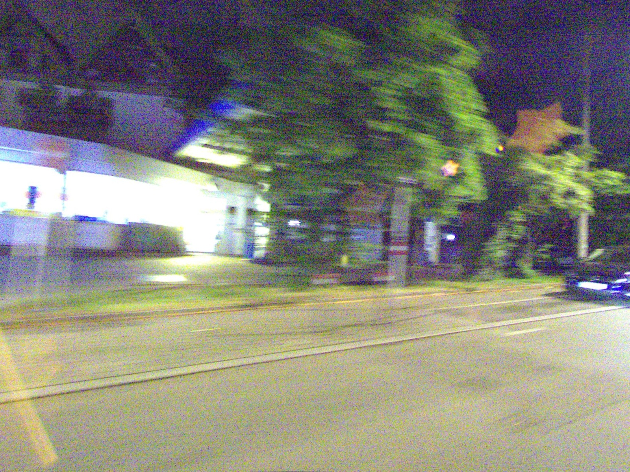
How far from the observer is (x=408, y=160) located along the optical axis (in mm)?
7724

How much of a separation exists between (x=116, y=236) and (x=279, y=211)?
412 inches

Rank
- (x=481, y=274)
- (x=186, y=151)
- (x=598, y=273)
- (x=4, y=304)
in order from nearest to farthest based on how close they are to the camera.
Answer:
1. (x=4, y=304)
2. (x=598, y=273)
3. (x=481, y=274)
4. (x=186, y=151)

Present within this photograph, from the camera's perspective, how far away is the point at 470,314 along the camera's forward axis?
25.1 ft

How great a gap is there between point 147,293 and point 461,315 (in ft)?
20.4

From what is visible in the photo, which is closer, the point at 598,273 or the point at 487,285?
the point at 598,273

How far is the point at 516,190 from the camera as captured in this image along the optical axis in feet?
38.7

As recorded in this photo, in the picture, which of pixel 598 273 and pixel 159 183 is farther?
pixel 159 183

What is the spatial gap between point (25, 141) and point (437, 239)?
20375 mm

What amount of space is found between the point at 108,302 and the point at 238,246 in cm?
1497

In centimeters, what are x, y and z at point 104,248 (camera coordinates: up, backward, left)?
(-48, -1485, 832)

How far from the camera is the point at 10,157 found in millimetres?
13846

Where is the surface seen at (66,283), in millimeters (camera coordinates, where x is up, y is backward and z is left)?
(-1077, -8915, 5916)

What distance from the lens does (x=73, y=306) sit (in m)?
6.39

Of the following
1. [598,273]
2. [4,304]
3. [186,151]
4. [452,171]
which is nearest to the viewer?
[4,304]

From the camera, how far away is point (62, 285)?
866cm

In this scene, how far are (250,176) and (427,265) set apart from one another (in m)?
14.4

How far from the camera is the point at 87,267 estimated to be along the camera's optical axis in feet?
36.7

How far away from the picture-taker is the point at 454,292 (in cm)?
1054

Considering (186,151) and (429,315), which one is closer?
(429,315)

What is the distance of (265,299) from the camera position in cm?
789

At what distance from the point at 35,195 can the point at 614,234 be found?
81.4 ft

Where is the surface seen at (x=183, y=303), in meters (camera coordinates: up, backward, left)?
(-1.22, -7.11, 2.46)
